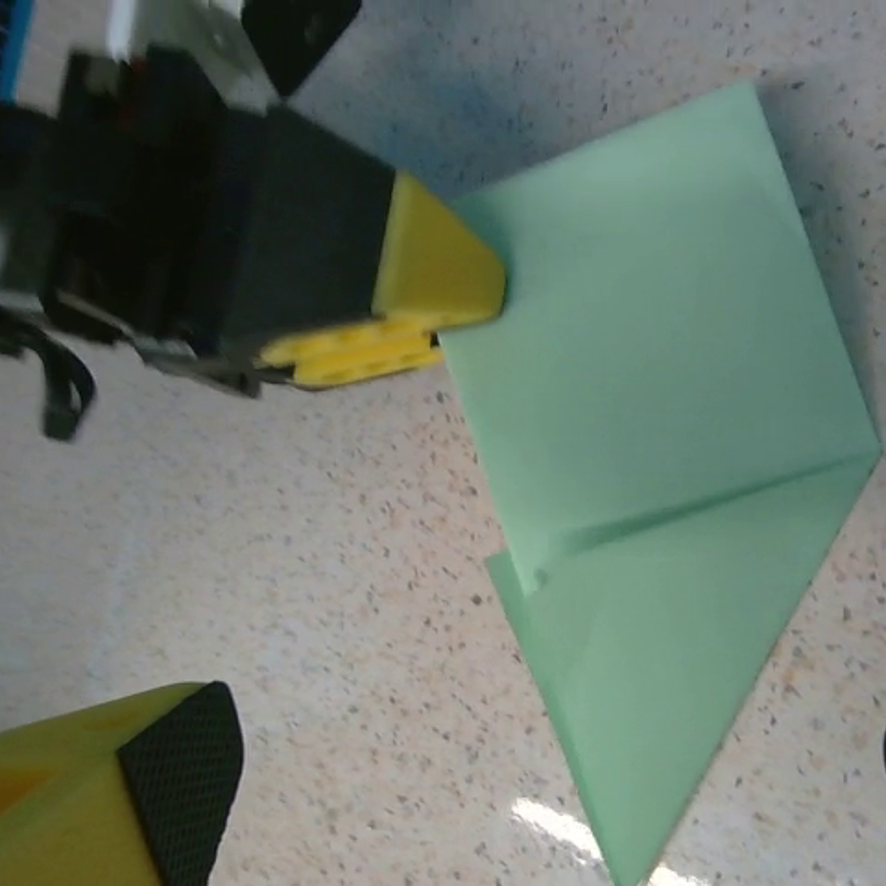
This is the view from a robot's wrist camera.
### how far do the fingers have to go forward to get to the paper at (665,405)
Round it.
4 inches along the approach axis.

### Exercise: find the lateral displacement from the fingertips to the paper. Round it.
1 inch right or so.

